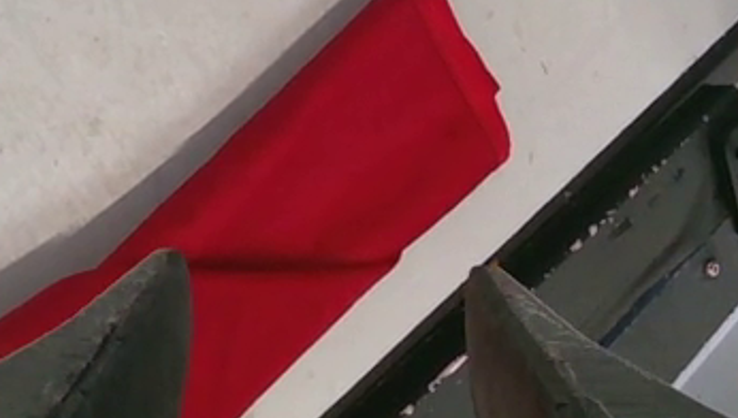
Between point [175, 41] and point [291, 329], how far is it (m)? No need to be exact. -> Around 0.10 m, point to point.
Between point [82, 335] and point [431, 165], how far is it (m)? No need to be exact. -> Around 0.25 m, point to point.
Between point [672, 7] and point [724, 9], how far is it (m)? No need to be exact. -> Around 0.05 m, point to point.
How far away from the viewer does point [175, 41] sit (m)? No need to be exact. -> About 0.29 m from the camera.
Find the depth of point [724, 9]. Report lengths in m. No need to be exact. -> 0.49 m, roughly.
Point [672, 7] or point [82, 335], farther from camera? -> Point [672, 7], it's more distant.
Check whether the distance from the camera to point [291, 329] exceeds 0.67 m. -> no
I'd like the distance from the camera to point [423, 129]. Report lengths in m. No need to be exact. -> Somewhere near 0.35 m.
